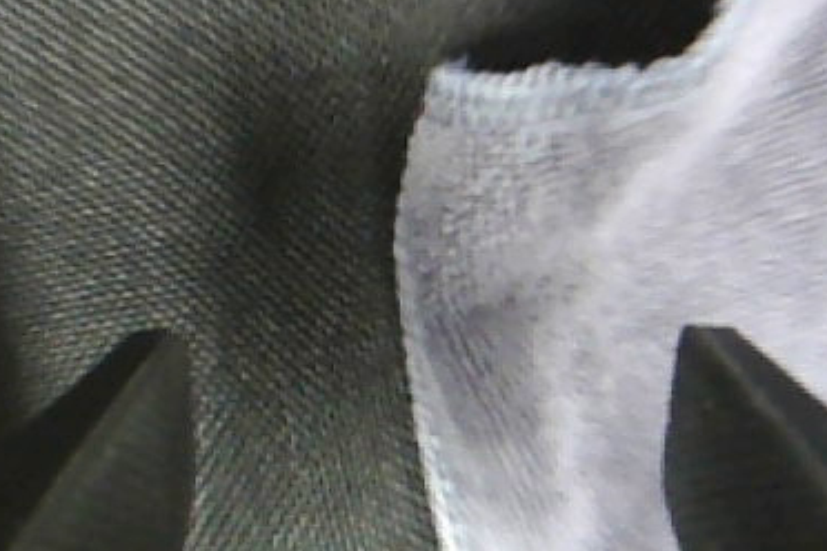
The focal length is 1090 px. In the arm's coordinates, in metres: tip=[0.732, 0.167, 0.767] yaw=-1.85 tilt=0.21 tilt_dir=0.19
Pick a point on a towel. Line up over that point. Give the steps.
Towel: pixel (610, 281)
Spot straight below the gripper: (445, 303)
Error right in the picture ≈ 0.023 m
Error up in the picture ≈ 0.004 m
Picture right, in the arm's axes = (cos(yaw), sin(yaw)) = (cos(-1.85), sin(-1.85)) = (-0.276, -0.961)
Picture up, in the arm's axes = (-sin(yaw), cos(yaw)) = (0.961, -0.276)
Move = error right × picture right + error up × picture up = 0.023 × (-0.276, -0.961) + 0.004 × (0.961, -0.276) = (-0.003, -0.023) m
New position = tip + move = (0.732, 0.167) + (-0.003, -0.023) = (0.729, 0.144) m
Length of the move = √((-0.003)² + (-0.023)²) = 0.023 m
Lined up to begin with (within 0.02 m)? 0.023 ≥ 0.02, so no
